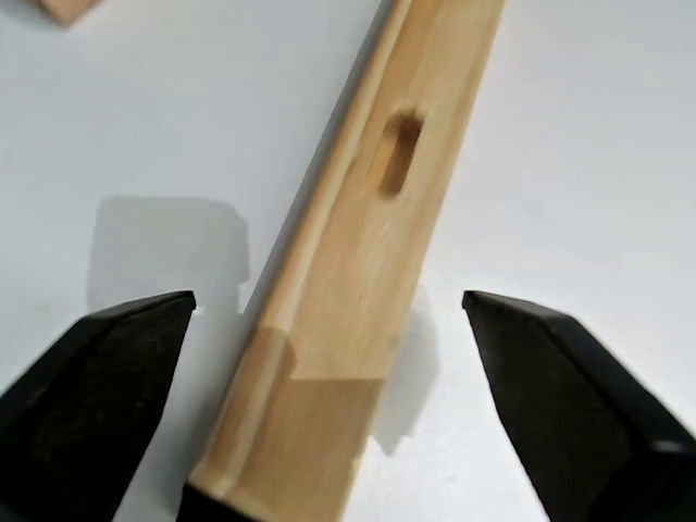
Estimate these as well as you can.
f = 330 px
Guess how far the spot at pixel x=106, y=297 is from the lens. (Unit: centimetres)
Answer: Approximately 10.3 centimetres
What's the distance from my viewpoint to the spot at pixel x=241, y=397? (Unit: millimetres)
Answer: Approximately 85 millimetres
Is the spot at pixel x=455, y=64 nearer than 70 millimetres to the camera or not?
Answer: No
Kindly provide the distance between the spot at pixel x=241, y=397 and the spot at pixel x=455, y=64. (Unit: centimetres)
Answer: Approximately 12.9 centimetres
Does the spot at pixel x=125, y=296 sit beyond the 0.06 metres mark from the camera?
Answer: Yes
